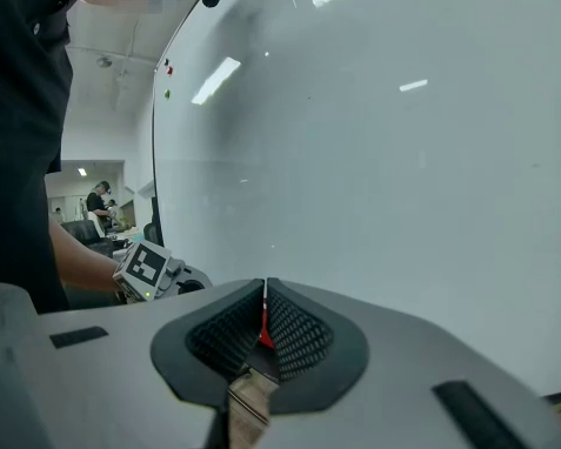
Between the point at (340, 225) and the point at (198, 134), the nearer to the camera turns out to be the point at (340, 225).
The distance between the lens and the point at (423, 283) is 13.1 centimetres.
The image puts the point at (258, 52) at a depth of 18.0 centimetres.
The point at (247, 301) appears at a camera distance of 8.8 centimetres.
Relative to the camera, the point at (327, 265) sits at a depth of 19.0 centimetres.
